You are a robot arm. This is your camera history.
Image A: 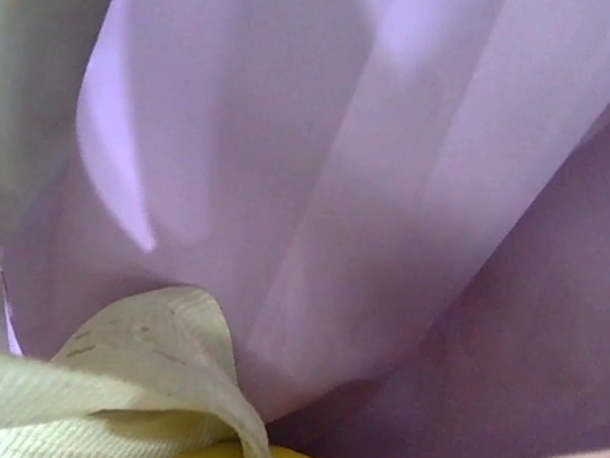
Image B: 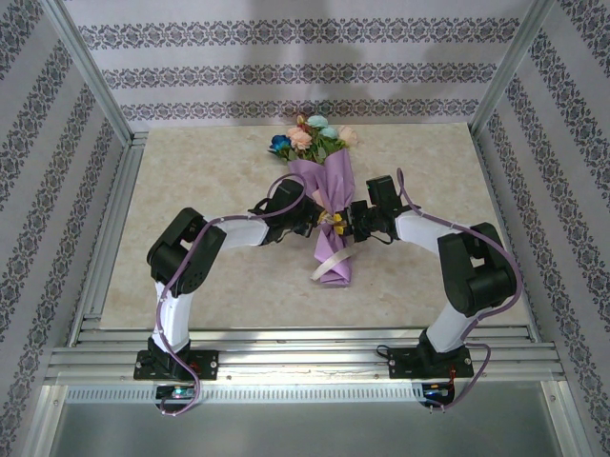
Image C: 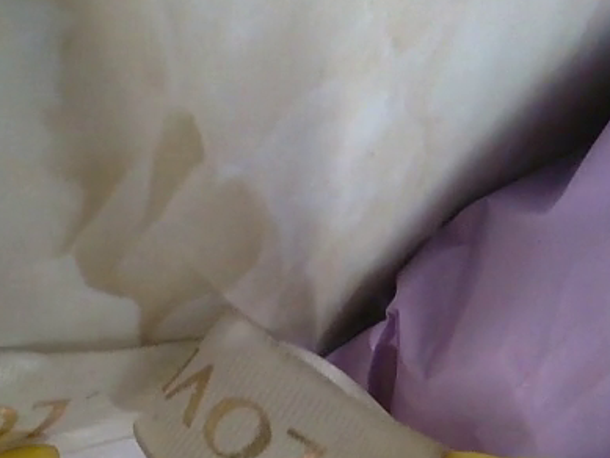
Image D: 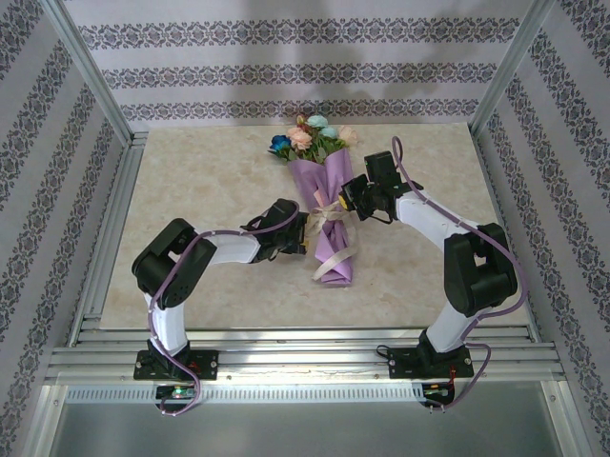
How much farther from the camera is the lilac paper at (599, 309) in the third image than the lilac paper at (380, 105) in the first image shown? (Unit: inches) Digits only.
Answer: 2.1
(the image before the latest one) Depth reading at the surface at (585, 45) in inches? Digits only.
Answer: 5.7
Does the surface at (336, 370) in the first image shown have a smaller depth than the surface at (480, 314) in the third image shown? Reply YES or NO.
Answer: YES
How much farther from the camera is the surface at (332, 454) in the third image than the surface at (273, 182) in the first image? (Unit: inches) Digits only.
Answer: 0.9
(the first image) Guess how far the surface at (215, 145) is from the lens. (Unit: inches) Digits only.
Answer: 2.8
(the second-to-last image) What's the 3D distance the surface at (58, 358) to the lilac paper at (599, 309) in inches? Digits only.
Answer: 3.8
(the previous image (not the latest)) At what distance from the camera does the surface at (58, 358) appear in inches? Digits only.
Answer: 3.0
